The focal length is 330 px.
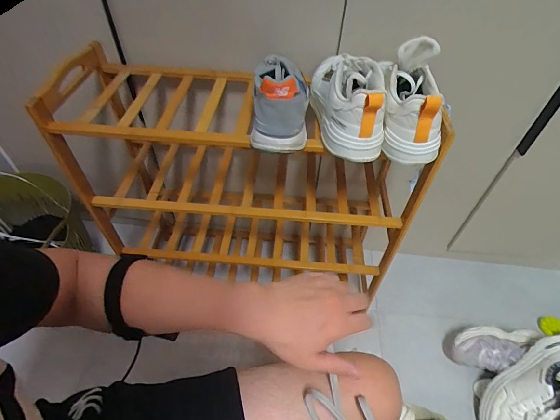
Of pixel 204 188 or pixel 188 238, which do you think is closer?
pixel 204 188

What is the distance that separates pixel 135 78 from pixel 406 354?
1035 millimetres

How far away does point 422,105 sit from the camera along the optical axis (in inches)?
18.23

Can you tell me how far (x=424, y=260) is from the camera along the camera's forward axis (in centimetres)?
116.0

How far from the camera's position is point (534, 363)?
0.803 metres

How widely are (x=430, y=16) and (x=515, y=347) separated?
0.862 m

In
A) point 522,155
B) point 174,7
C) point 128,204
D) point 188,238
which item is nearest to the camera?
point 174,7

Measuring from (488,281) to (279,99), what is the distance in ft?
3.315

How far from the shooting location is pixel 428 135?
0.486 meters

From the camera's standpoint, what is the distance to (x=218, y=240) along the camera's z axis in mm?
1192

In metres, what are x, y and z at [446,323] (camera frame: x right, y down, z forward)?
(0.517, 0.353, 1.032)

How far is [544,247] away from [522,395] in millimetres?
545

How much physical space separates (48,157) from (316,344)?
1.041 metres

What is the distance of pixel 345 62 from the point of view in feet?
1.901

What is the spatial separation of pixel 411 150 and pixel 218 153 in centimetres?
53.2

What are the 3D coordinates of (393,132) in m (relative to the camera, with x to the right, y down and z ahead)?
(0.178, -0.122, 0.524)

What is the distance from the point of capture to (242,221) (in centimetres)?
111.9

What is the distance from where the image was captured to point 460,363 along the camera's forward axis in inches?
37.71

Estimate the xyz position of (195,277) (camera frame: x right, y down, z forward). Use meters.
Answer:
(-0.096, 0.077, 0.379)

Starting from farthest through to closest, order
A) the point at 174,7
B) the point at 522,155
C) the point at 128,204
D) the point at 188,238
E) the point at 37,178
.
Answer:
1. the point at 188,238
2. the point at 37,178
3. the point at 522,155
4. the point at 128,204
5. the point at 174,7

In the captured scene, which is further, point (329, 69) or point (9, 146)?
point (9, 146)

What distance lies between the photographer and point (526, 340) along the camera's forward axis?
0.883 metres

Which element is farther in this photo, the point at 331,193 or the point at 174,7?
the point at 331,193
